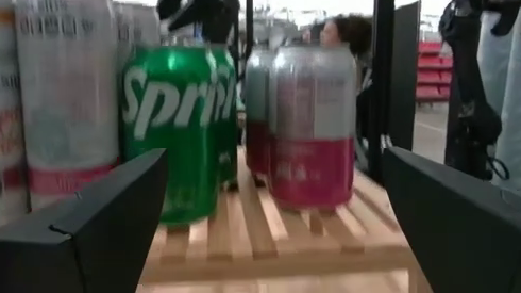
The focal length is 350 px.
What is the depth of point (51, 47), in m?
0.194
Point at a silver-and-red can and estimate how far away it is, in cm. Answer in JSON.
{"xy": [257, 68], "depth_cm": 32.0}
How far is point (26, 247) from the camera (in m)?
0.047
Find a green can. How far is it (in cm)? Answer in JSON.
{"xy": [170, 79], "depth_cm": 21.1}
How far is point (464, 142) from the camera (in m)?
0.875
